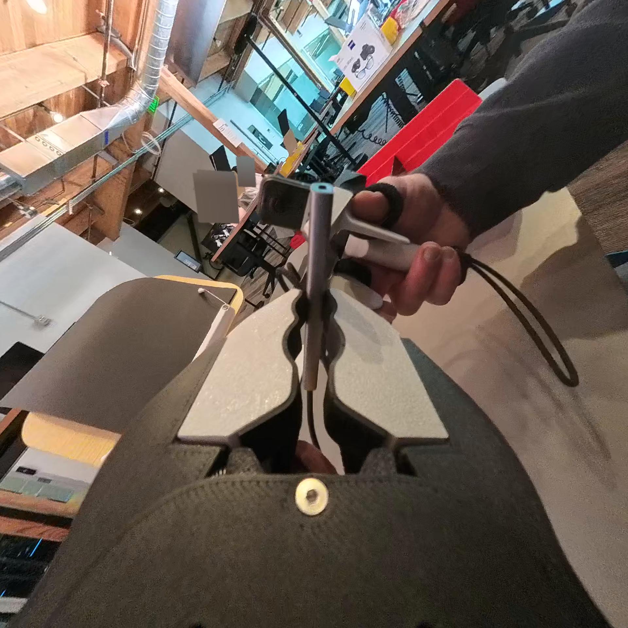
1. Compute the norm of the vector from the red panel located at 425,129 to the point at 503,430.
~50.7cm.
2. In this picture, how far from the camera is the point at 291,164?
~343.1cm.
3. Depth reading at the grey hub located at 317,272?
~11.2cm.
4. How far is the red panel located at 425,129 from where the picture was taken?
~47.7cm.
